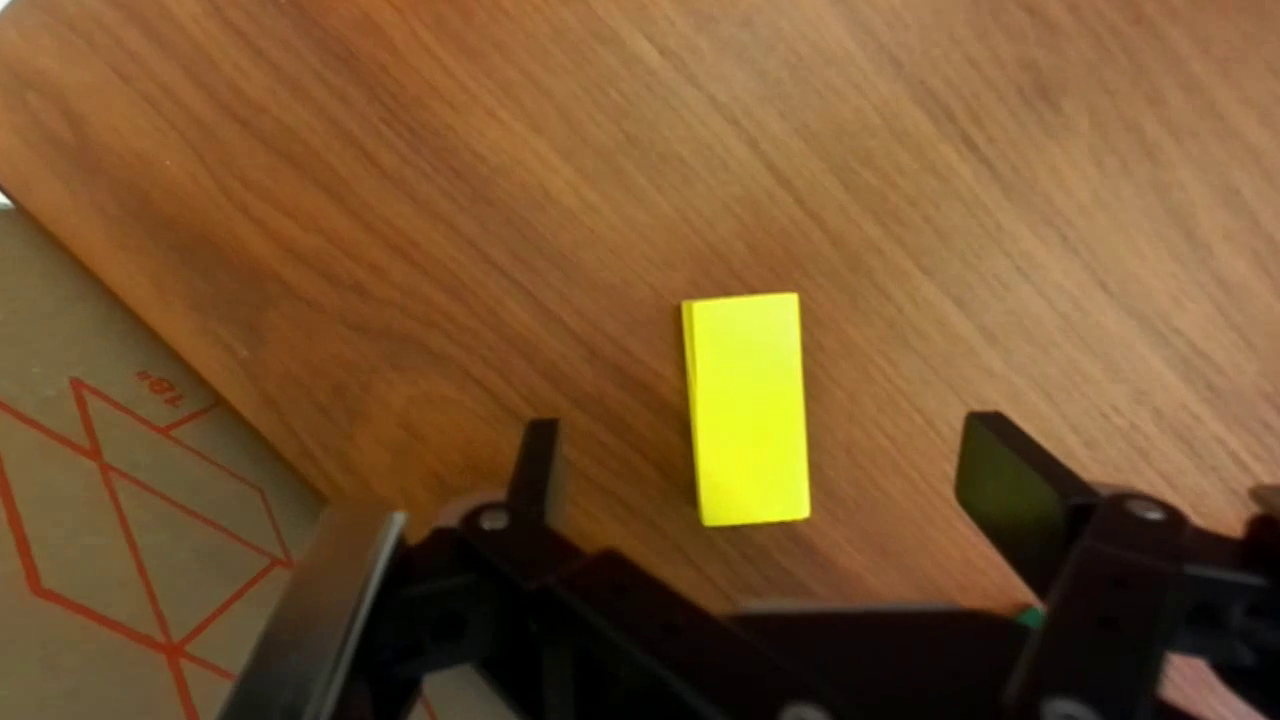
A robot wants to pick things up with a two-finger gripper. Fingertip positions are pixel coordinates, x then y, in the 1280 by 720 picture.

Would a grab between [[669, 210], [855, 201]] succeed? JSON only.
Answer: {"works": false, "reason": "misses"}

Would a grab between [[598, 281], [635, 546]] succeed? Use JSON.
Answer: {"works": false, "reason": "misses"}

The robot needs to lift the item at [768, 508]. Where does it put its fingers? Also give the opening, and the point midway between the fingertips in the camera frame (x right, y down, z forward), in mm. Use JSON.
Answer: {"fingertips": [[648, 407], [828, 394]], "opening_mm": 50, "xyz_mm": [28, 11, 205]}

